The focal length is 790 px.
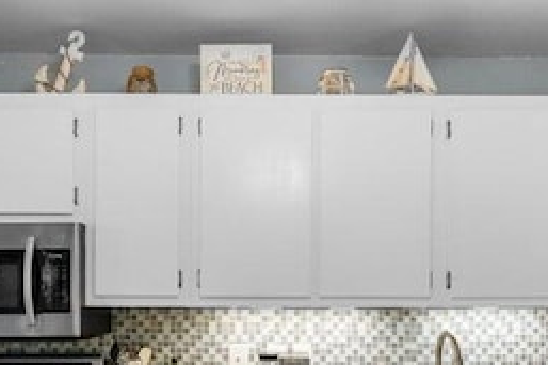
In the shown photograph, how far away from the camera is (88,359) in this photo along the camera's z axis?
2978 mm

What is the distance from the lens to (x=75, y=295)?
274cm

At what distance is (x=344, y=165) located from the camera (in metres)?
2.87

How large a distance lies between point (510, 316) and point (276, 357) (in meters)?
0.98

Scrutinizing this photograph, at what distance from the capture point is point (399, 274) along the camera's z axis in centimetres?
282

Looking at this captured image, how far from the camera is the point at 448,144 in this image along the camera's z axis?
2875 millimetres

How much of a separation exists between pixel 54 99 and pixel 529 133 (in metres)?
1.71

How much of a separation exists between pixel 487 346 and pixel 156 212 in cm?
141

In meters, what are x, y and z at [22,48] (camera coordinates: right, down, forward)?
(-1.00, -0.52, 3.28)

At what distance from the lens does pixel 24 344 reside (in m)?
3.13

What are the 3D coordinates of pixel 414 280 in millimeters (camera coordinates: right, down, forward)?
(506, 354, 2813)

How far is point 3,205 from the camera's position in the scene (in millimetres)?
2873

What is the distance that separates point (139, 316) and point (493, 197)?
144cm

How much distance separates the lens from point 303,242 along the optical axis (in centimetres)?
284

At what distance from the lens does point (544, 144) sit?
113 inches

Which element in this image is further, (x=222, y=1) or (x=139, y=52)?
(x=139, y=52)

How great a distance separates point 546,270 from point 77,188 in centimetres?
171

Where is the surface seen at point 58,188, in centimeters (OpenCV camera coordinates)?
(-77, 3, 288)

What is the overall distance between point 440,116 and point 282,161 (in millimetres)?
589
